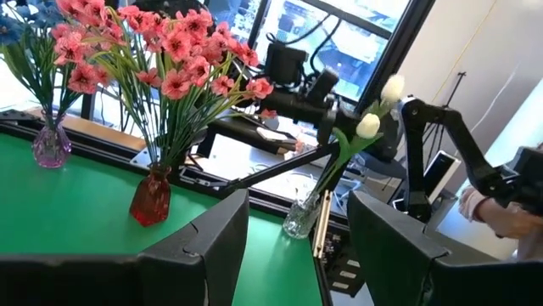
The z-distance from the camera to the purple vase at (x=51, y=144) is 0.52 meters.
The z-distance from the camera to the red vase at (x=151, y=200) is 0.49 meters.
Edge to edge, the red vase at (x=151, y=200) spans 0.06 meters.
